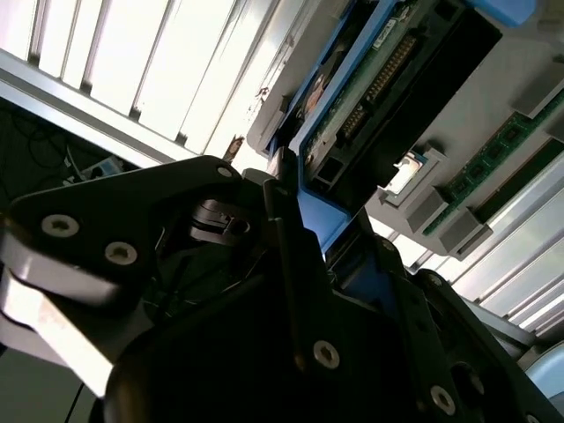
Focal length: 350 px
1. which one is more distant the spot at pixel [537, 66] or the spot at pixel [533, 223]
the spot at pixel [533, 223]
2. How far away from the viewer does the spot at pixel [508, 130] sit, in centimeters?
24.3 centimetres
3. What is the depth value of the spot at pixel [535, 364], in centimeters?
34.2 centimetres
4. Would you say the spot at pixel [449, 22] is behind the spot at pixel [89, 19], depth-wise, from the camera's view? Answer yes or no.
no
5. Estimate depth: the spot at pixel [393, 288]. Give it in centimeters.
9.8 centimetres
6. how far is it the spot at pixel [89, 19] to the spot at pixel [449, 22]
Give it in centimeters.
24.3 centimetres
